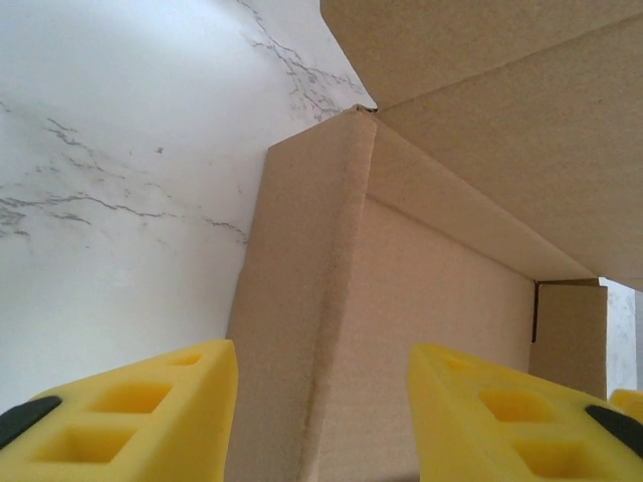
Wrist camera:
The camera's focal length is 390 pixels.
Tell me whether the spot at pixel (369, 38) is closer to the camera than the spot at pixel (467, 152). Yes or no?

Yes.

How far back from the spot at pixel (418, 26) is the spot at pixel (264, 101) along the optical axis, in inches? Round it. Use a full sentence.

Along the optical axis, the spot at pixel (264, 101) is offset behind the spot at pixel (418, 26) by 3 inches.

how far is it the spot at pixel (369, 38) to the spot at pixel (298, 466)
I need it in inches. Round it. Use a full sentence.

The straight-line distance between the spot at pixel (369, 38) and the spot at pixel (298, 466) is 4 inches.

